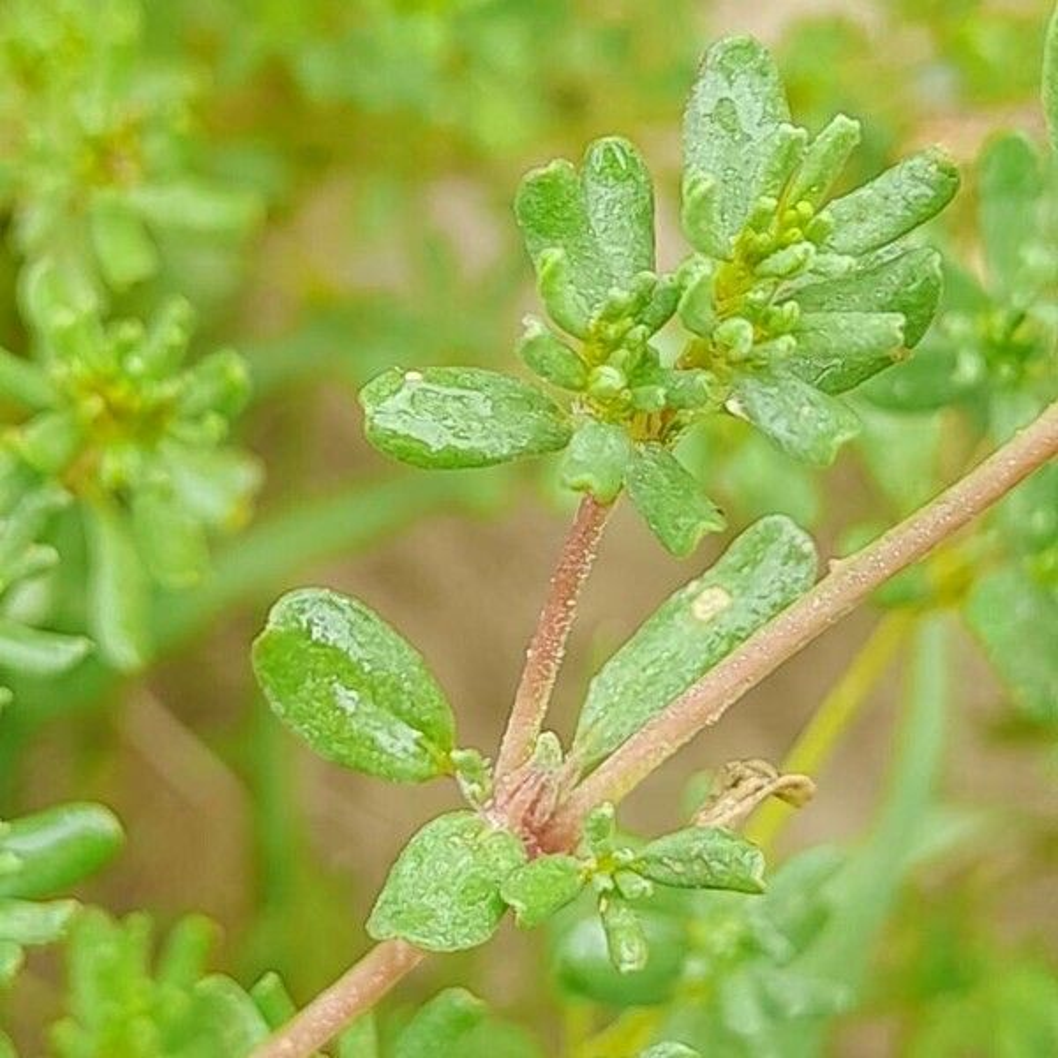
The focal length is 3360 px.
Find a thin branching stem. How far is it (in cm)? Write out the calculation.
Position in the image: (549, 637)
Edge pixels: (499, 796), (595, 499)
Size in pixels = √((595 - 499)² + (796 - 499)²) = 312 px
Real size ≈ 1.4 cm
Depth = focal length × real size / size in pixels = 3360 × 1.4 / 312 = 15.1 cm
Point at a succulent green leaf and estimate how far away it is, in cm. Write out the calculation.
Position in the image: (695, 632)
Edge pixels: (572, 752), (803, 531)
Size in pixels = √((803 - 572)² + (752 - 531)²) = 320 px
Real size ≈ 1.6 cm
Depth = focal length × real size / size in pixels = 3360 × 1.6 / 320 = 16.8 cm
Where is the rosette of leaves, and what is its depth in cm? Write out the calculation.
Position in the image: (732, 297)
Edge pixels: (404, 461), (938, 154)
Size in pixels = √((938 - 404)² + (461 - 154)²) = 616 px
Real size ≈ 2.8 cm
Depth = focal length × real size / size in pixels = 3360 × 2.8 / 616 = 15.3 cm
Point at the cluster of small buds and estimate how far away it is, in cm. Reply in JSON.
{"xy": [621, 360], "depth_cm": 15.2}
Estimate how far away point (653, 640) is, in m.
0.17
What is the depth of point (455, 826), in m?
0.15
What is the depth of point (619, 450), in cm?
15.1
